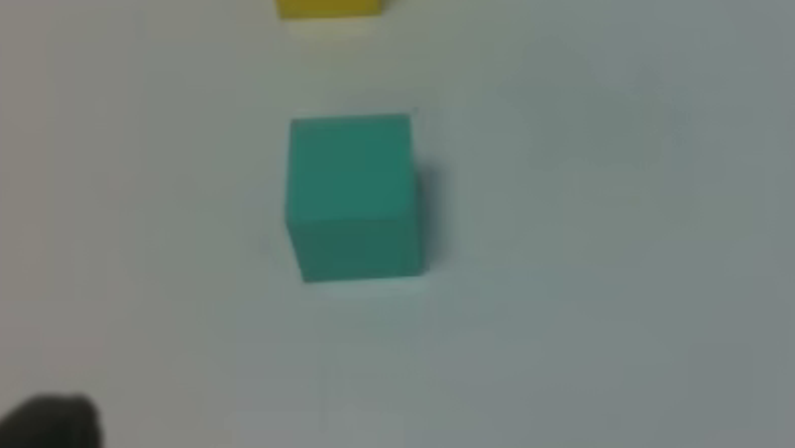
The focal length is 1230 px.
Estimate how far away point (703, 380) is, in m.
0.381
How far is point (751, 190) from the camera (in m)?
0.427
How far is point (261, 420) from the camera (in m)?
0.373
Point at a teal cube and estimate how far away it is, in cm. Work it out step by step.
Position in the image: (354, 218)
Edges: (346, 119), (357, 280)
Size in the image = sqrt((357 - 346)**2 + (280 - 119)**2) = 161 px
Real size ~ 5.3 cm
Depth = focal length * real size / size in the image = 1230 * 5.3 / 161 = 40.5 cm
